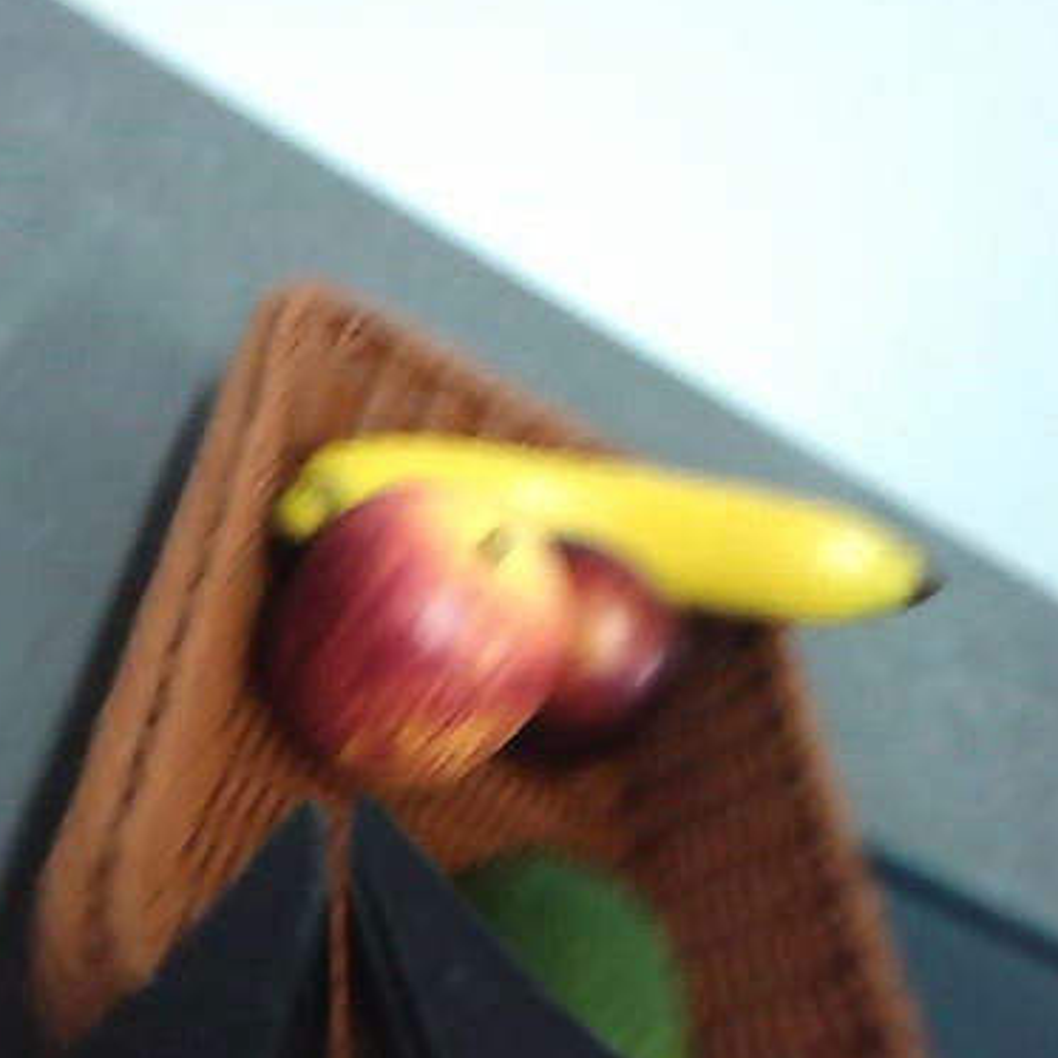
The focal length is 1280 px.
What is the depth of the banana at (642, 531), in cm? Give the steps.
Real span: about 19.2 cm
Opposite edges: (299, 471), (936, 583)
Apparent span = sqrt((936 - 299)^2 + (583 - 471)^2) = 647 px
Depth = focal length * real span / apparent span = 1280 * 19.2 / 647 = 38.0 cm
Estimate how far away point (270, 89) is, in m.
0.665
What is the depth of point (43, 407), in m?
0.389
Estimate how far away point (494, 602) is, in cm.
29.7
